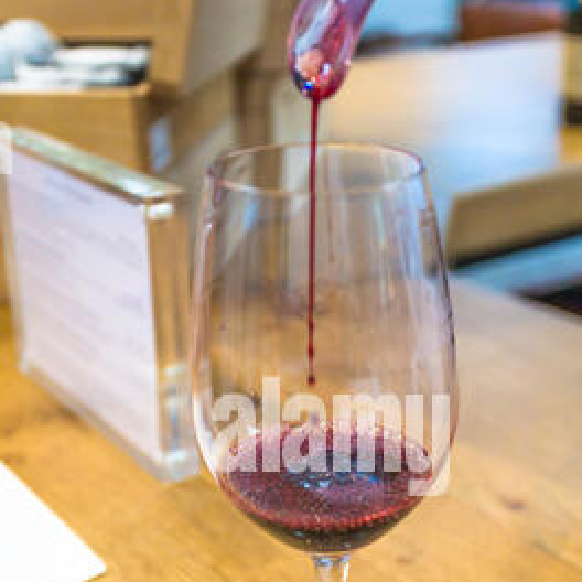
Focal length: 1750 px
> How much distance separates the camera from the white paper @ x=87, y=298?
93.9 cm.
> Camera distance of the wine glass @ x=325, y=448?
63.5 cm.
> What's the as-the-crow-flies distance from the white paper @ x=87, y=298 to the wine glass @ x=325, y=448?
34.0 cm.
